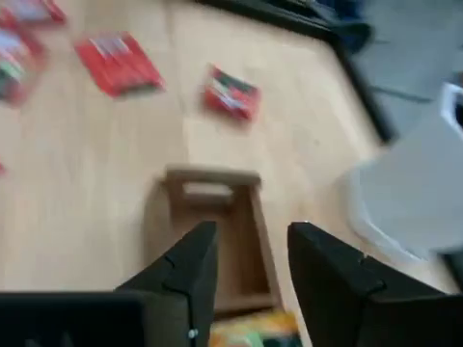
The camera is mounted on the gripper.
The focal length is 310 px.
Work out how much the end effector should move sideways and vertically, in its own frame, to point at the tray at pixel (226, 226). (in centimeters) left by 0.9, down by 7.4
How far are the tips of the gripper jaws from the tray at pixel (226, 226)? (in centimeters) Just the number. 14.9
